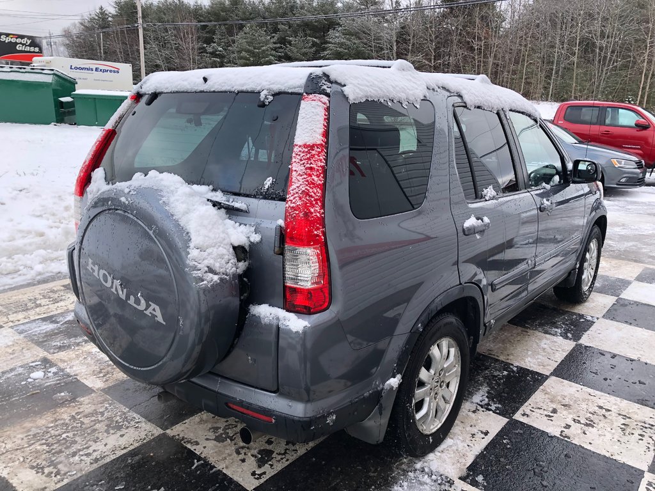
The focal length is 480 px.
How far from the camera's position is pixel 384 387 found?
2.00 meters

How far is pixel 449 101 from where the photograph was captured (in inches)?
98.3

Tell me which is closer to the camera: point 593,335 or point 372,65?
point 372,65

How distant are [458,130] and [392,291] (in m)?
1.05

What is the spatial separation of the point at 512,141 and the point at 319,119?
180cm

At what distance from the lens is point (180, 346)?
1747 mm

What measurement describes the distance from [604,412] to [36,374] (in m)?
3.55

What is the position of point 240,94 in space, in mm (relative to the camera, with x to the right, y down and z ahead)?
(-377, -650, 2088)

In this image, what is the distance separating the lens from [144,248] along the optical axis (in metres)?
1.79

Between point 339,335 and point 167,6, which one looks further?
point 167,6

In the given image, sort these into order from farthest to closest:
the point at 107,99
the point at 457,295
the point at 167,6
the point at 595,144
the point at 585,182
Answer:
the point at 167,6
the point at 107,99
the point at 595,144
the point at 585,182
the point at 457,295

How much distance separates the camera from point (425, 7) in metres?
25.7

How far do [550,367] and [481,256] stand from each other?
1.42 m

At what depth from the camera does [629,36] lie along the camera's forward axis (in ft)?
112

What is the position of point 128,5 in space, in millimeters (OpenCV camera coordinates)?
(-23627, -28481, 57375)

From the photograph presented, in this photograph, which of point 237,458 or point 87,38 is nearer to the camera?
point 237,458

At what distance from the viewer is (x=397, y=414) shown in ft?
7.09

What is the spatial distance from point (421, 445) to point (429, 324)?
0.62m

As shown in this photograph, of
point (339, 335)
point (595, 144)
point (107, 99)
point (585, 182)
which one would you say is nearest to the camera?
point (339, 335)

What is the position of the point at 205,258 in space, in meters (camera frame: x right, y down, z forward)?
(-0.43, 0.05, 1.69)

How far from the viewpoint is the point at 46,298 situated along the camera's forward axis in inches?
172

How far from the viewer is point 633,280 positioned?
17.7 ft

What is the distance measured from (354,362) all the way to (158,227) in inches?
34.8
